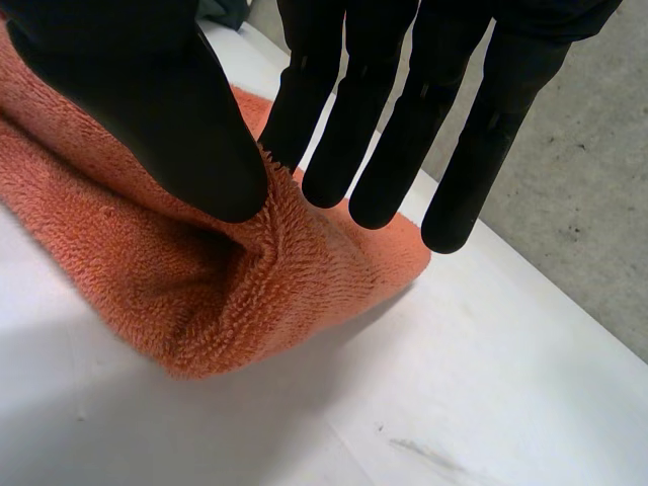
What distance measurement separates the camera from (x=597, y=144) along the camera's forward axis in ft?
1.767

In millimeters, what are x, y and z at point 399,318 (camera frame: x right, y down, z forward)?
(50, 50, 251)

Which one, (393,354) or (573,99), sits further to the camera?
(573,99)

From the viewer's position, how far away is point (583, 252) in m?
0.558

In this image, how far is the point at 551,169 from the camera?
1.881 feet

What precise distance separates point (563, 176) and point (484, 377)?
0.436m

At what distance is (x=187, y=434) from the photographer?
0.144m

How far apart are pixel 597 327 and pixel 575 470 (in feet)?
1.182

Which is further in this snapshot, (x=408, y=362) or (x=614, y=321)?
(x=614, y=321)

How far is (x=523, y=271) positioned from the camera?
1.706 feet

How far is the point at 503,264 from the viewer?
48.2 centimetres

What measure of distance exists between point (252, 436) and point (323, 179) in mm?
102

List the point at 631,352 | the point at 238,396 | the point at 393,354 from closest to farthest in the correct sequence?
the point at 238,396, the point at 393,354, the point at 631,352

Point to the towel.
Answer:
(203, 293)

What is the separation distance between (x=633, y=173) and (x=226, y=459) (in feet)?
1.987

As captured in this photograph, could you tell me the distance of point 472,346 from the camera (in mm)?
269

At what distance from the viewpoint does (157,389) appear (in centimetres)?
14.9

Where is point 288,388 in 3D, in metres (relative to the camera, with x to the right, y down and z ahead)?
(-0.014, 0.066, 0.176)
